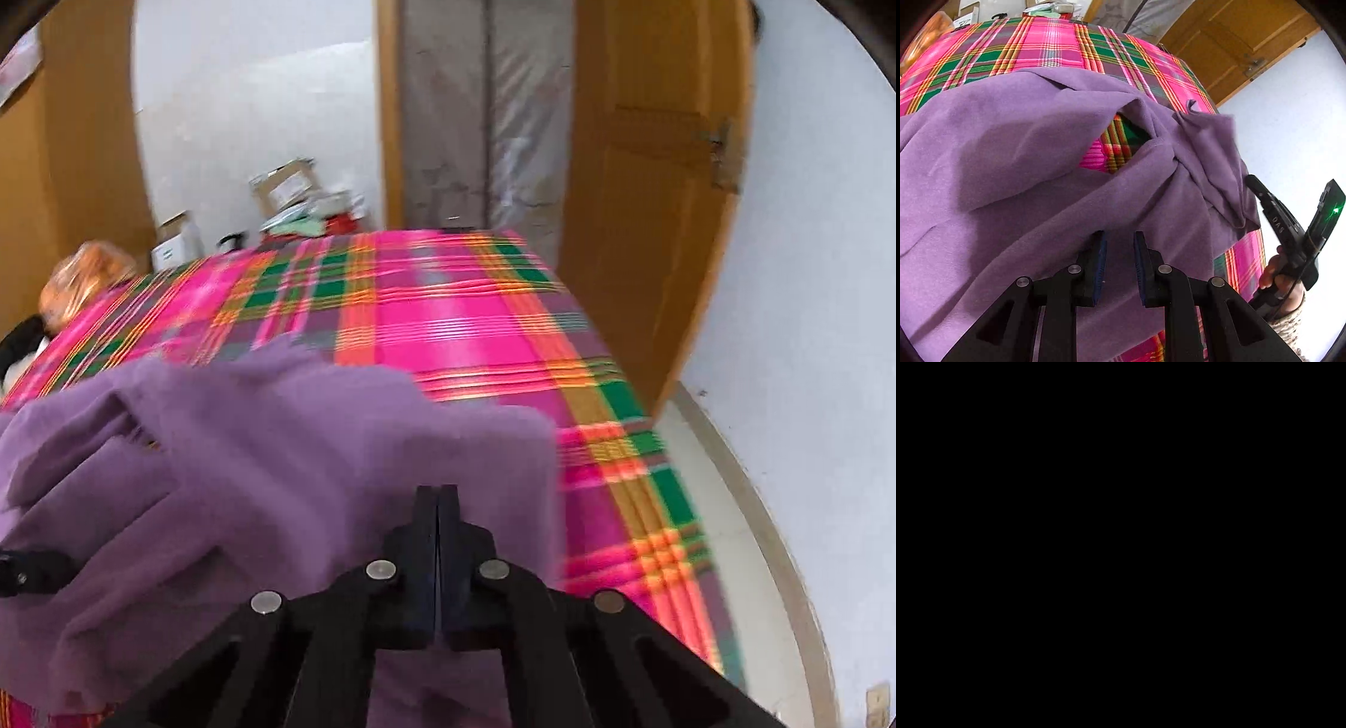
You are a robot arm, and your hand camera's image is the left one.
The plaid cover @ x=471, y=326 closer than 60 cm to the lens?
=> yes
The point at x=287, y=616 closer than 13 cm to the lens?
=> yes
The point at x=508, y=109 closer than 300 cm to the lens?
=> yes
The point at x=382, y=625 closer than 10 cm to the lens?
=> yes
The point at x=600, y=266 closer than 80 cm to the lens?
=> no
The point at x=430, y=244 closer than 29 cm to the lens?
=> no
